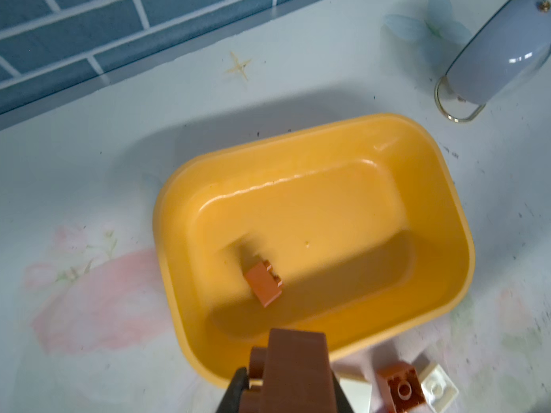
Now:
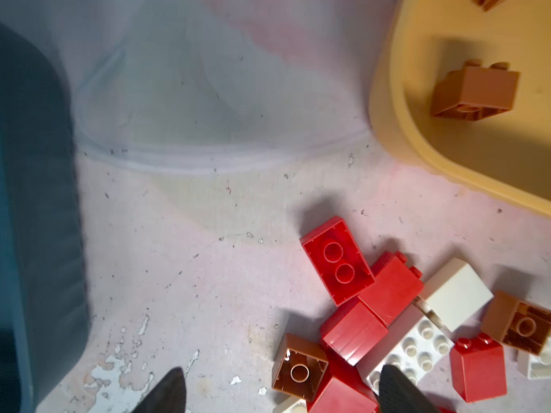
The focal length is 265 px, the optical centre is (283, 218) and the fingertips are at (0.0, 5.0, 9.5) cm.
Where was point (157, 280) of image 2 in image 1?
out of view
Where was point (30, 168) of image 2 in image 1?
out of view
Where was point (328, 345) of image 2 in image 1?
out of view
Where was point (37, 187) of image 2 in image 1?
out of view
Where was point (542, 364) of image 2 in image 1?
[438, 398]
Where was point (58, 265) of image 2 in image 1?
out of view
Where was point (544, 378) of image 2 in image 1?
[450, 403]
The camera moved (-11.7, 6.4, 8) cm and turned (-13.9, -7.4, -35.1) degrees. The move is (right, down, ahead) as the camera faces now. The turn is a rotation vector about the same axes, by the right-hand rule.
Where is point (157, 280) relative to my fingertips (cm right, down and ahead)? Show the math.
Match in image 1: out of view, so can't triangulate
Depth ≈ 20.0 cm
Right of the camera ≈ -9.4 cm
Down from the camera ≈ 4.3 cm
From the fingertips = (right, down, depth) − fingertips = (-9.4, 4.3, 20.0) − (0.0, 5.0, 9.5) = (-9.4, -0.7, 10.5) cm
Between the fingers? no
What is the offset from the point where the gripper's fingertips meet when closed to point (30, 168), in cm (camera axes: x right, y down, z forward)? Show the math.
Match in image 1: out of view, so can't triangulate
Depth ≈ 14.4 cm
Right of the camera = (x − centre x) × depth ÷ focal length = (30 − 283) × 14.4 ÷ 265 = -13.7 cm
Down from the camera = (y − centre y) × depth ÷ focal length = (168 − 218) × 14.4 ÷ 265 = -2.7 cm
From the fingertips = (right, down, depth) − fingertips = (-13.7, -2.7, 14.4) − (0.0, 5.0, 9.5) = (-13.7, -7.7, 4.9) cm
Between the fingers? no
